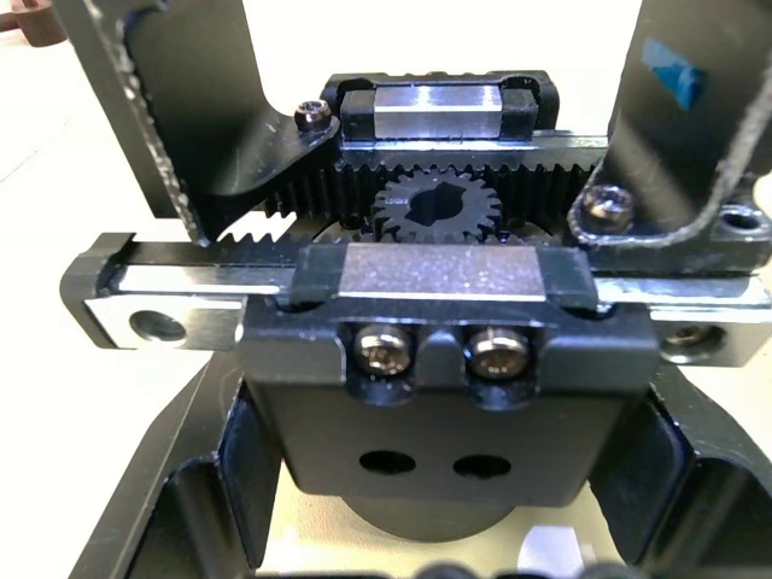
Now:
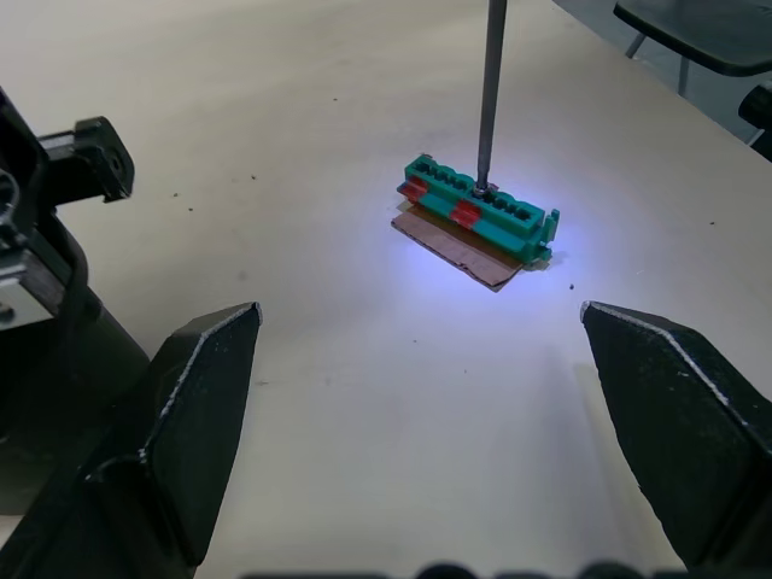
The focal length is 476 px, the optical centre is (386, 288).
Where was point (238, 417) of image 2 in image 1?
on the gripper
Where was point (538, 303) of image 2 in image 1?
out of view
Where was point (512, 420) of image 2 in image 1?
out of view
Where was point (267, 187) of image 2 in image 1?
hidden
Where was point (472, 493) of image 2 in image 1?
out of view
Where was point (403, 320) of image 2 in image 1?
out of view
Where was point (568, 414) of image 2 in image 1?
out of view
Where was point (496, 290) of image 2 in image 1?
out of view
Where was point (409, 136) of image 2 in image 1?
out of view
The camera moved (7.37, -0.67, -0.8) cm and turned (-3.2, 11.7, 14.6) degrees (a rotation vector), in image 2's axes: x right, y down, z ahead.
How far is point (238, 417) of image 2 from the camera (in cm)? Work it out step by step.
In image 1: it moves with the camera, so can't triangulate
Depth by eye ≈ 8.7 cm
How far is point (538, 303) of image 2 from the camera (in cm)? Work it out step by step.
In image 1: out of view, so can't triangulate
Depth by eye ≈ 12.8 cm
